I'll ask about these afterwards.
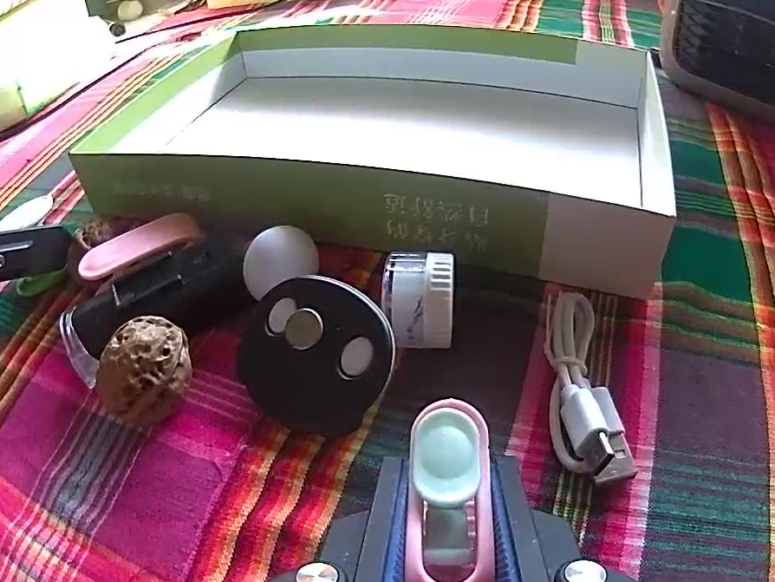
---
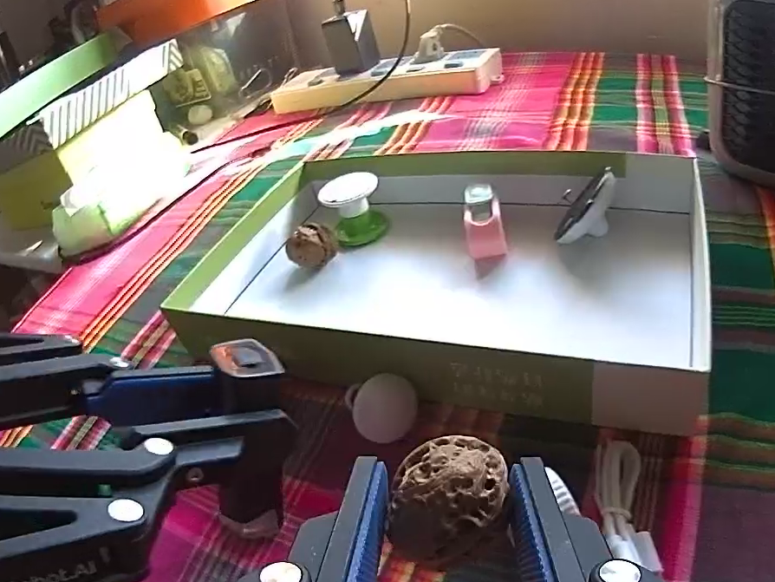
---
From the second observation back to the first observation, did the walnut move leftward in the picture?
yes
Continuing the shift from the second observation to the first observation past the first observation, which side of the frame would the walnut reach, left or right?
left
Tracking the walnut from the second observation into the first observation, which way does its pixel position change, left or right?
left
